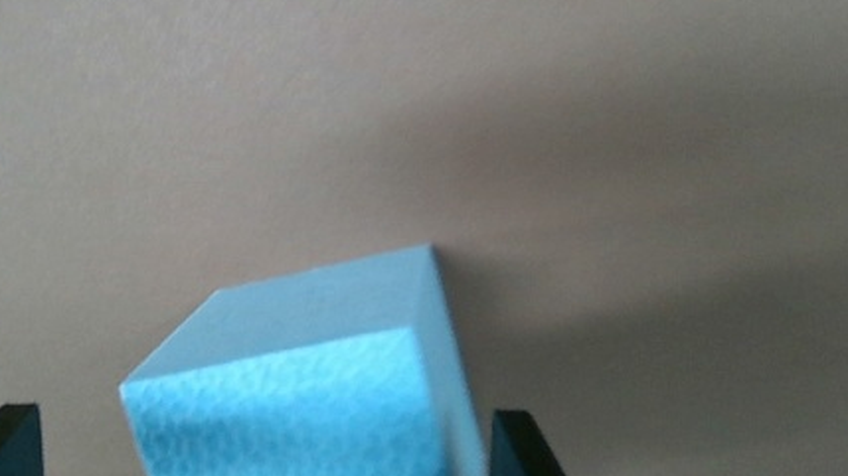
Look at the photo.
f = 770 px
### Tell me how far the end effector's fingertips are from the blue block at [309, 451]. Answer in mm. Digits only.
29

